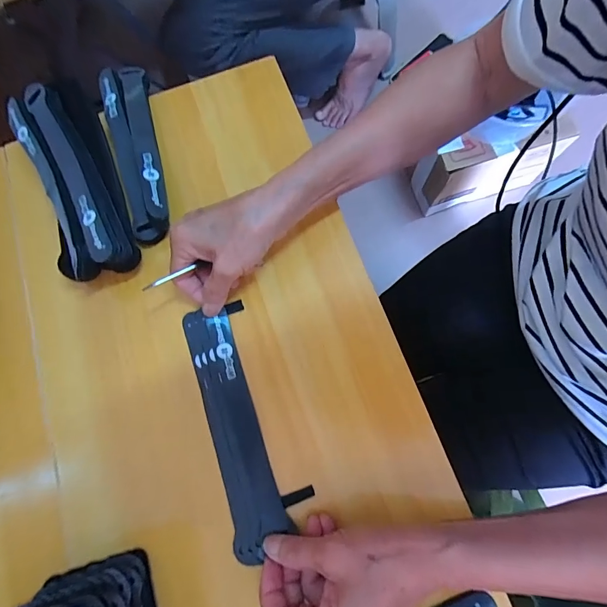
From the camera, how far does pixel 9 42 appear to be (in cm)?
84.5

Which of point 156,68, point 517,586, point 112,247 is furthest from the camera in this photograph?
point 156,68

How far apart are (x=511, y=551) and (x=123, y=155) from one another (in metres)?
0.437

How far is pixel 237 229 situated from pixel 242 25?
61.0 centimetres

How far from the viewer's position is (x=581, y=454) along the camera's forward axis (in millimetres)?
381

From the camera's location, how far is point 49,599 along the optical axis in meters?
0.244

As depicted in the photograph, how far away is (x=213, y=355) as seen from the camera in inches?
12.25

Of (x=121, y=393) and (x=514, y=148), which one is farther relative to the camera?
(x=514, y=148)

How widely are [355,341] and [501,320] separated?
24.7 centimetres

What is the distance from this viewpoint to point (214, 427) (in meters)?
0.300

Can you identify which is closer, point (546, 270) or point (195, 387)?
point (195, 387)

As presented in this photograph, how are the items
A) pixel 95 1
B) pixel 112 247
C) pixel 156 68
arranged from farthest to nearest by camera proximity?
pixel 156 68, pixel 95 1, pixel 112 247

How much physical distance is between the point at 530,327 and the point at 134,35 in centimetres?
110.2

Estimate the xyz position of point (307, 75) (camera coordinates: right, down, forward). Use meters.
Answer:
(0.008, -0.494, 0.799)

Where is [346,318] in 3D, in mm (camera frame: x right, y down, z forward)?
(38, 13, 323)

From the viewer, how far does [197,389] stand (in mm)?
311

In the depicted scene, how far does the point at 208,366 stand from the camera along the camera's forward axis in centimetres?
31.0

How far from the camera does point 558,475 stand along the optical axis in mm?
394

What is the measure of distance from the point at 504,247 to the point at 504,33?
0.250 meters

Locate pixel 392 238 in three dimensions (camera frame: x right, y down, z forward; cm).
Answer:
(21.4, -15.5, 88.4)

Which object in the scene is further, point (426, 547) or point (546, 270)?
point (546, 270)

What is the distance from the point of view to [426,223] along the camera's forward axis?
0.875 metres

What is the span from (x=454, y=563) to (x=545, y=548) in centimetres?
5.7
